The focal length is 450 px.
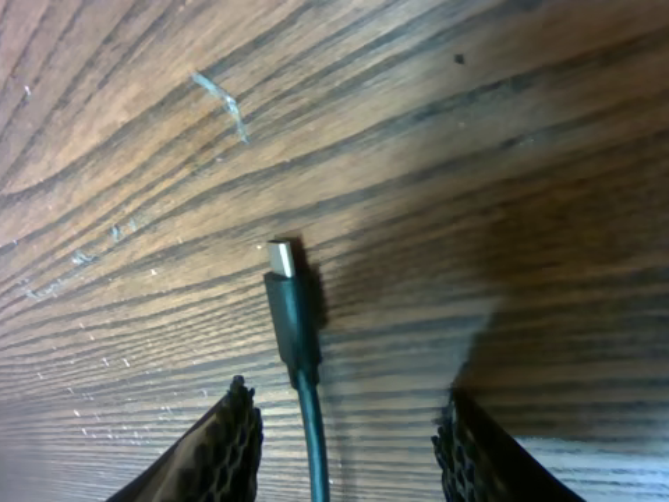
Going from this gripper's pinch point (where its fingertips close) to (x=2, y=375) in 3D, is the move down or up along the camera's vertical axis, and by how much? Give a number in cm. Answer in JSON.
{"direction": "down", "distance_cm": 2.5}

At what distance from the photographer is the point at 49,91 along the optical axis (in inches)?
4.59

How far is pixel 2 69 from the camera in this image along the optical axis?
12.2 cm

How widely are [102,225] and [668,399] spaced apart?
0.450 feet

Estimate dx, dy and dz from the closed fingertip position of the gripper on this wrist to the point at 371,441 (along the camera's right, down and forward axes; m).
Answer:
(0.004, 0.013, 0.017)

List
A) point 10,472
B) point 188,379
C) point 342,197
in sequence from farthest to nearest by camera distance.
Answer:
point 10,472, point 188,379, point 342,197

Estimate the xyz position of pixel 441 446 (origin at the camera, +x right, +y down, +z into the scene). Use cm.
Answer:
(2.3, 4.3, 9.7)

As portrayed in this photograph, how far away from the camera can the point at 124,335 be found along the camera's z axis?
0.488 ft

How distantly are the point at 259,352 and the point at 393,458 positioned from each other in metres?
0.043

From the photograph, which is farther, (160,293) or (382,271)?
(160,293)

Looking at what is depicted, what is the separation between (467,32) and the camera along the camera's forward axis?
65 millimetres

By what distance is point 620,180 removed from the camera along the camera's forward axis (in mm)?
63

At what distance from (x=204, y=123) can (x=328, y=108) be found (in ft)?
0.100

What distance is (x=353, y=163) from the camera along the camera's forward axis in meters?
0.083

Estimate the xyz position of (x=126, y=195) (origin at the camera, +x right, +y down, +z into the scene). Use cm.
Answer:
(-5.3, -1.4, 11.9)

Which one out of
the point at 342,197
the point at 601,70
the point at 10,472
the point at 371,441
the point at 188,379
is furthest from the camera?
the point at 10,472

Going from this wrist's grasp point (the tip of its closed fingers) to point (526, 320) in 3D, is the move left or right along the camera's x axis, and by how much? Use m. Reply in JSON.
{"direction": "right", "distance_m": 0.029}

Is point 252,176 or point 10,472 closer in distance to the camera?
point 252,176

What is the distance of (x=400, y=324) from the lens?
93 millimetres

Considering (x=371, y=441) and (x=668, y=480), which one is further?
(x=371, y=441)

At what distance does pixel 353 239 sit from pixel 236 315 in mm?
44

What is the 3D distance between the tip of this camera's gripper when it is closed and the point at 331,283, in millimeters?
28

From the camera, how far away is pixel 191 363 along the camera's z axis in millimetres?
137

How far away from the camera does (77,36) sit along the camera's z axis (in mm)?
104

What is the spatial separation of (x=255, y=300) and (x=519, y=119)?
7.2 centimetres

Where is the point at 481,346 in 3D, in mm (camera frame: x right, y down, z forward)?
(28, 18, 85)

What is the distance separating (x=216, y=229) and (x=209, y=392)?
0.058 meters
